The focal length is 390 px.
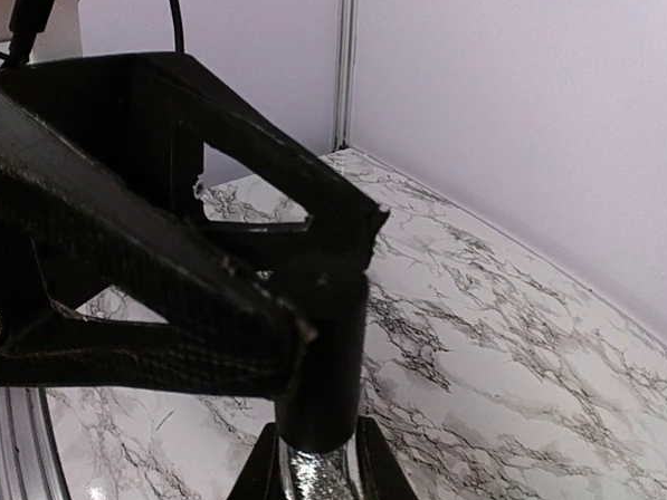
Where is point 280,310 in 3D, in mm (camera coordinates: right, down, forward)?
(-6, 7, 47)

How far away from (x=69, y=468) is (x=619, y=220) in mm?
759

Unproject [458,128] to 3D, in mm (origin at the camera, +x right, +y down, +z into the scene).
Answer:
(234, -223, 669)

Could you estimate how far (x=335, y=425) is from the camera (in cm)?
6.4

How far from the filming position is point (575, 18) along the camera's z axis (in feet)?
1.368

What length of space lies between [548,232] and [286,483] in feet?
2.122

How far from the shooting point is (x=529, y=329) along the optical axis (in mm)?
456

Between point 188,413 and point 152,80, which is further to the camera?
point 188,413

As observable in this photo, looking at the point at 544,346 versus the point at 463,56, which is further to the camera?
the point at 463,56

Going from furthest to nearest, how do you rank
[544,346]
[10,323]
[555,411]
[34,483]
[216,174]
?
[216,174]
[544,346]
[555,411]
[34,483]
[10,323]

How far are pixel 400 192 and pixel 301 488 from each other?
685 millimetres

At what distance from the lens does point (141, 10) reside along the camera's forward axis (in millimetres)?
506

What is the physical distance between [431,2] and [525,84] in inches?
9.41

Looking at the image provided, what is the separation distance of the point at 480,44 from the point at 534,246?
0.359 metres

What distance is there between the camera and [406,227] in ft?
2.060

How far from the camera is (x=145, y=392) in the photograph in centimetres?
35.2

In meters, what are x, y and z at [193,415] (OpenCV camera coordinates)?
(-0.136, 0.164, 0.340)

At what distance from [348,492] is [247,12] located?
0.774 meters

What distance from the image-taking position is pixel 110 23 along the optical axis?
1.591 feet

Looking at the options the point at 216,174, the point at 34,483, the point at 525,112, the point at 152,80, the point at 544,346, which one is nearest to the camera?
the point at 152,80

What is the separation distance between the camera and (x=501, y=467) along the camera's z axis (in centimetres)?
31.0

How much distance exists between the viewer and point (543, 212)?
0.585 m

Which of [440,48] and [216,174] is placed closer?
[440,48]
